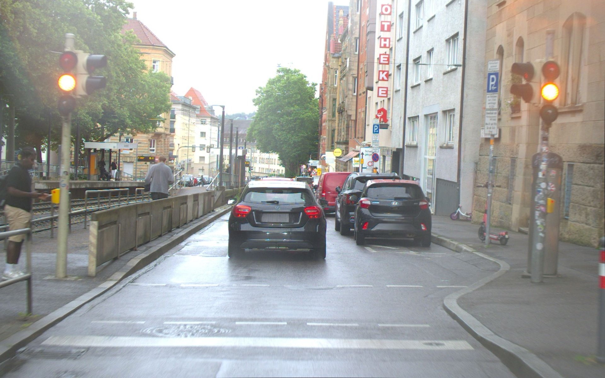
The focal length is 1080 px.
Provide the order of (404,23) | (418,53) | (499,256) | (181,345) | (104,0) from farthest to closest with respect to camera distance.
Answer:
(104,0), (404,23), (418,53), (499,256), (181,345)

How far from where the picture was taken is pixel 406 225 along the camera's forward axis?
933 inches

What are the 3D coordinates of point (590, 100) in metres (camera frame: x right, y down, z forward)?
(6.24, -1.82, 23.27)

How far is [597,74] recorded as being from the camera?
72.9 ft

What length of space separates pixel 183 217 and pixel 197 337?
667 inches

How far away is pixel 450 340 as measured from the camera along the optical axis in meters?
9.24

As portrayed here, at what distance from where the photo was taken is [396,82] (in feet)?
201

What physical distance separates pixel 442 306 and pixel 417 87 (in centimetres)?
4242

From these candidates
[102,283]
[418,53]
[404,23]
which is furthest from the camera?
[404,23]

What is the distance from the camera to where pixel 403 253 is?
20519 mm

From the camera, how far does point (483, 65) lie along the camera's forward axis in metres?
36.5

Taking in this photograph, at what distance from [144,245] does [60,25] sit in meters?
41.9

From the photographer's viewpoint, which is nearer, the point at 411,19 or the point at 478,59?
the point at 478,59

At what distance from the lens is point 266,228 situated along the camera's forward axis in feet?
60.9

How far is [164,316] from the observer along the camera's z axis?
33.9ft

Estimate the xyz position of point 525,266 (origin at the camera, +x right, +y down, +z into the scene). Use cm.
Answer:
(349, 125, 1676)

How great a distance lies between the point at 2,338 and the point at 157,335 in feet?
4.48

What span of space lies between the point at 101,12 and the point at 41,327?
53.1 meters

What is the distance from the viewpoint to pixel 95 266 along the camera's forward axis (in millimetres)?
15121

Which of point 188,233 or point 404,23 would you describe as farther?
point 404,23

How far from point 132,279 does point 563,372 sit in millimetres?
8272

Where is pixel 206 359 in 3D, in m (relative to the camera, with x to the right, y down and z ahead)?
(-0.70, 1.30, 8.07)

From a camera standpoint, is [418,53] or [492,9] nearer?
[492,9]
